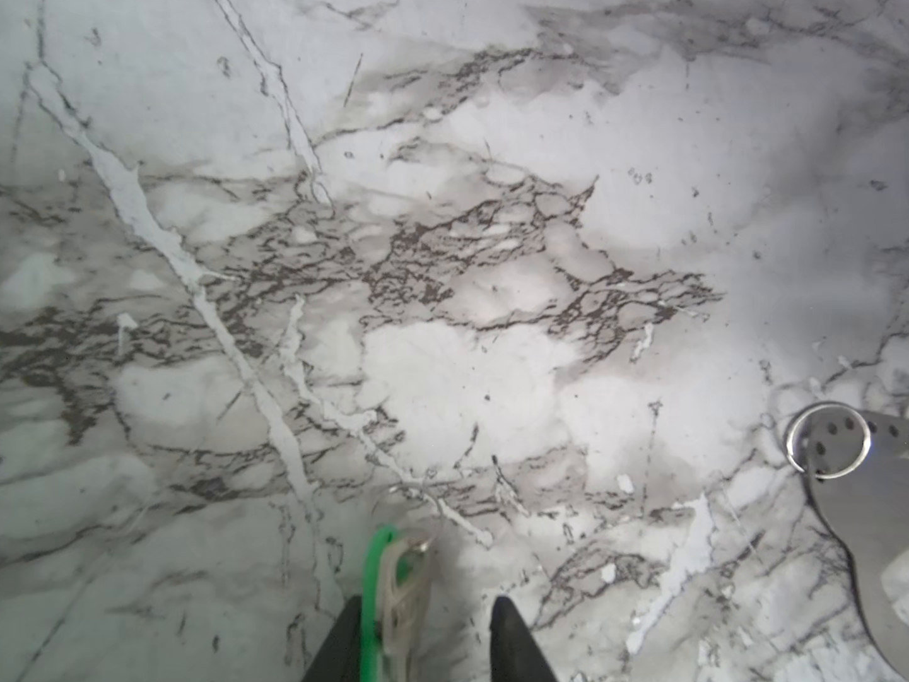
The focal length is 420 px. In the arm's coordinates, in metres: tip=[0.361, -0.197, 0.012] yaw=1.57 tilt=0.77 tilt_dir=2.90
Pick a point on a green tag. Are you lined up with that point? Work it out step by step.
Green tag: at (369, 648)
Spot straight below the gripper: (420, 622)
Offset right in the image ≈ -0.012 m
Offset up in the image ≈ -0.002 m
Image right, in the arm's axes = (cos(yaw), sin(yaw)) = (cos(1.57), sin(1.57)) = (0.001, 1.000)
Image up, in the arm's axes = (-sin(yaw), cos(yaw)) = (-1.000, 0.001)
Move = offset right × image right + offset up × image up = -0.012 × (0.001, 1.000) + (-0.002) × (-1.000, 0.001) = (0.002, -0.012) m
Target = tip + move = (0.361, -0.197) + (0.002, -0.012) = (0.363, -0.209) m
Length of the move = √(0.002² + (-0.012)²) = 0.012 m
Lined up (within 0.02 m)? 0.012 < 0.02, so yes
